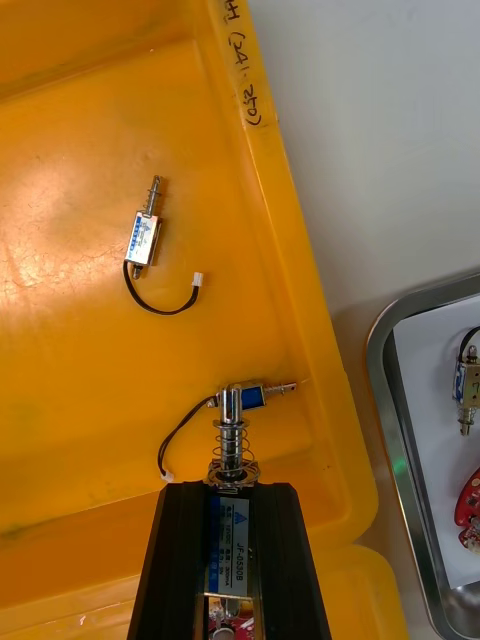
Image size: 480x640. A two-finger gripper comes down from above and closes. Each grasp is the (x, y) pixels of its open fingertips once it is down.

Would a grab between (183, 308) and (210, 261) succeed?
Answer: No

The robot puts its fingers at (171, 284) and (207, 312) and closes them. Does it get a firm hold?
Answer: Yes

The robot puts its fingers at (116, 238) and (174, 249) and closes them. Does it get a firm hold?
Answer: Yes

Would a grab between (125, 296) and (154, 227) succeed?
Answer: No

